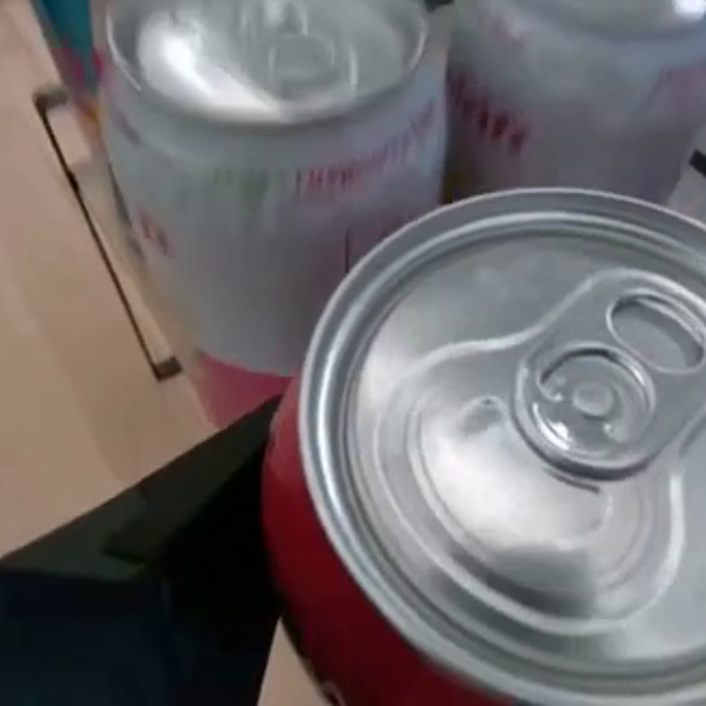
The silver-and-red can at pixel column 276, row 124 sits 0.06 m from the gripper's fingertips.
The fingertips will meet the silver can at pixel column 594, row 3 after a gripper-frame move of 0.02 m right, 0.07 m up and 0.06 m forward.
